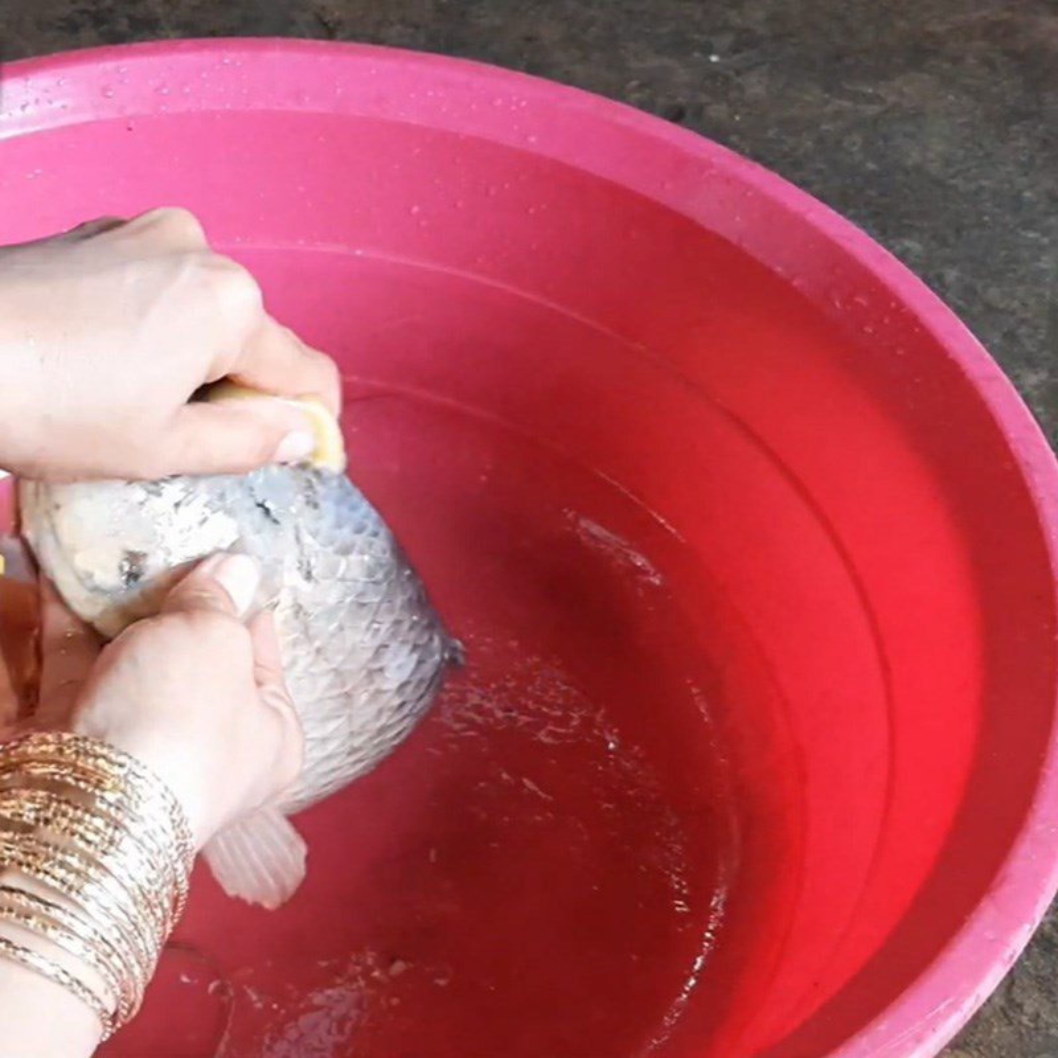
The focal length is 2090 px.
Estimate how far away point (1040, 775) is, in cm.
69.6
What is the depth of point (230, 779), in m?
0.703
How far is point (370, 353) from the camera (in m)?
1.034
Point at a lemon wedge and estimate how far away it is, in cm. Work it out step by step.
Pixel: (311, 410)
Edge pixels: (217, 382), (344, 448)
Span in the image = √((344 - 217)² + (448 - 382)²) = 143 px
Actual span ≈ 5.5 cm
Depth = focal length × actual span / span in the image = 2090 × 5.5 / 143 = 80.4 cm
